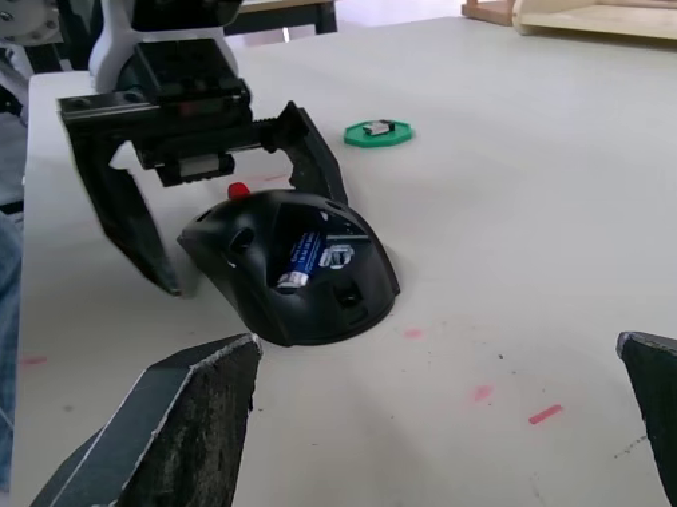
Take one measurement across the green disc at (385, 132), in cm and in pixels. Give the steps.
Actual size ≈ 4.5 cm
Opposite edges: (344, 136), (412, 131)
Apparent size = sqrt((412 - 344)^2 + (136 - 131)^2) = 68 px
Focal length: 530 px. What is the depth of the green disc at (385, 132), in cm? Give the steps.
Distance = focal length * actual size / apparent size = 530 * 4.5 / 68 = 35.1 cm
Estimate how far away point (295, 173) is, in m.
0.256
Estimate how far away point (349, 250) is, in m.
0.192
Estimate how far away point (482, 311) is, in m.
0.188
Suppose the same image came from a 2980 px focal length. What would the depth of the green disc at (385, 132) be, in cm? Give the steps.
Distance = focal length * actual size / apparent size = 2980 * 4.5 / 68 = 197.2 cm
